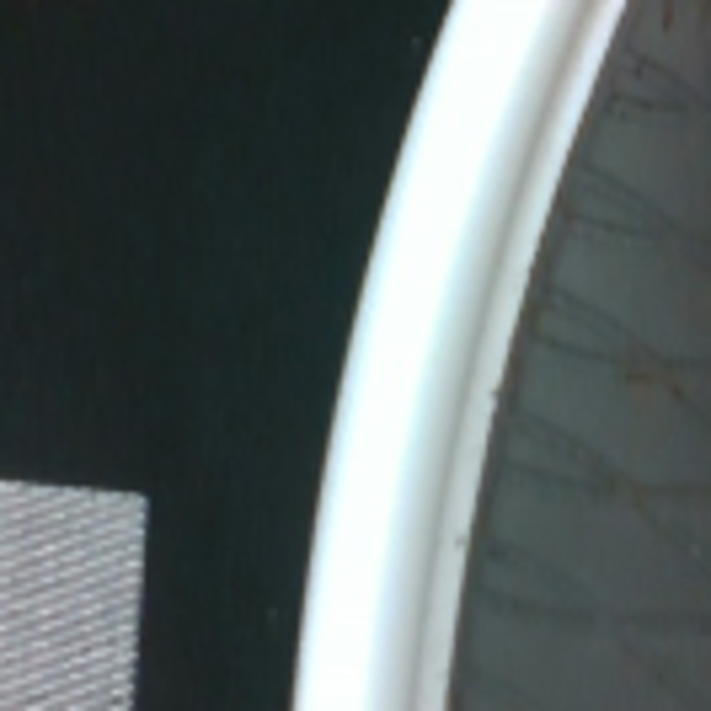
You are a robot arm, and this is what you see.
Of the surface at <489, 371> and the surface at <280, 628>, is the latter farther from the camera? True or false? true
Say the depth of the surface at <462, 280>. 14.2 centimeters
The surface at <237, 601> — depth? 33.3 centimeters
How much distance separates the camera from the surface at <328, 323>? 33.4 centimeters
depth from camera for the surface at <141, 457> 33.8 centimeters
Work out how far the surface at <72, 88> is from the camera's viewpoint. 34.6 centimeters
